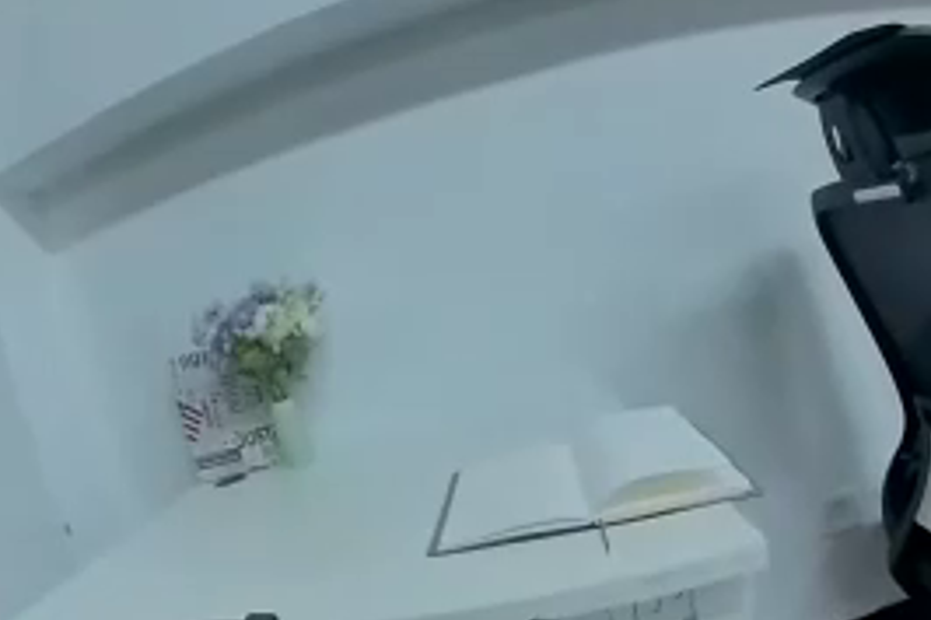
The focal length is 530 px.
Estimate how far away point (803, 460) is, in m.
0.853
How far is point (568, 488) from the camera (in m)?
0.516
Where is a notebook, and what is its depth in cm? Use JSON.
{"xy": [645, 464], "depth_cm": 48.0}
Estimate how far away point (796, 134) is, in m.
0.778
